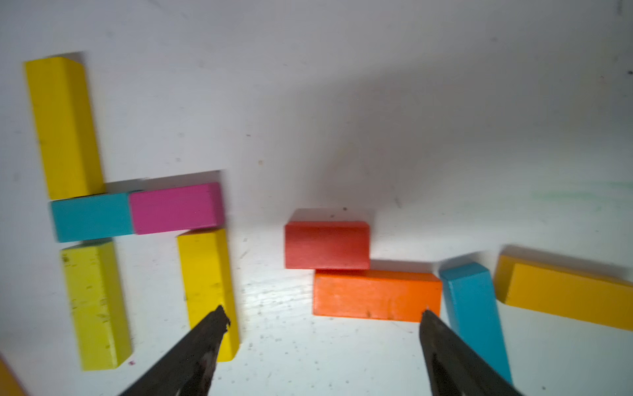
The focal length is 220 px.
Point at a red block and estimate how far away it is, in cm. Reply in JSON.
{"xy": [327, 245], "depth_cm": 15.5}
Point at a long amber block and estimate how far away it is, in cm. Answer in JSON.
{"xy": [564, 294], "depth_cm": 15.1}
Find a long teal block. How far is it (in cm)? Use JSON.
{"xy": [469, 298], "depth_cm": 15.5}
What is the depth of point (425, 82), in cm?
15.7
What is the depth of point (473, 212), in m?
0.163
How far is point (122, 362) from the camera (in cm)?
17.4
